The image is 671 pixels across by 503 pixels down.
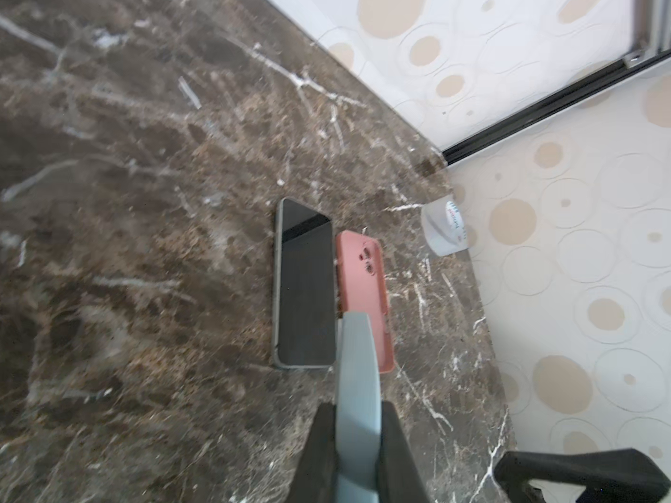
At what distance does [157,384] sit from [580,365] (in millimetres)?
739

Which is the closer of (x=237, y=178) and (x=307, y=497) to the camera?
(x=307, y=497)

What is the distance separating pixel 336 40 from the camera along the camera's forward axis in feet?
1.655

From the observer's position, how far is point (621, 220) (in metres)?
0.595

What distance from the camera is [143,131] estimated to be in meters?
0.236

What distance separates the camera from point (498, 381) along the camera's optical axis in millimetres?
628

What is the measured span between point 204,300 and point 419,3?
500mm

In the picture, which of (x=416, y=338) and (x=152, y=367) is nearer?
(x=152, y=367)

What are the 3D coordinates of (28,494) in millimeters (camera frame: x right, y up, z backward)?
(-136, -101, -154)

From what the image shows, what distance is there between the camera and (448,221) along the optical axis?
1.756 ft

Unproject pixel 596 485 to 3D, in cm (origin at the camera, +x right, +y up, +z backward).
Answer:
(12.5, -10.4, -14.8)

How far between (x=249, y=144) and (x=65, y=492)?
0.833 ft

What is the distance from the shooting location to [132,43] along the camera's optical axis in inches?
9.76

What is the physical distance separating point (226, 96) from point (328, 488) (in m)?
0.315

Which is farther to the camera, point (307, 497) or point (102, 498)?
point (102, 498)

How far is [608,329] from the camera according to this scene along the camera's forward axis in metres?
0.594

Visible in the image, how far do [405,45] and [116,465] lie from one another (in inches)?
23.96

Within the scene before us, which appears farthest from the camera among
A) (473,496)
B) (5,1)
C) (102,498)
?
(473,496)

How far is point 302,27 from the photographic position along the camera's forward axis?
1.552 feet

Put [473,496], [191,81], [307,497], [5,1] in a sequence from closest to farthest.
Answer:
1. [307,497]
2. [5,1]
3. [191,81]
4. [473,496]

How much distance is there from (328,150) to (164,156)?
20.8cm

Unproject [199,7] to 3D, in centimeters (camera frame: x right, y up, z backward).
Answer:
(-13.0, 22.1, -30.8)

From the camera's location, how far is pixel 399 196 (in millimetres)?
522
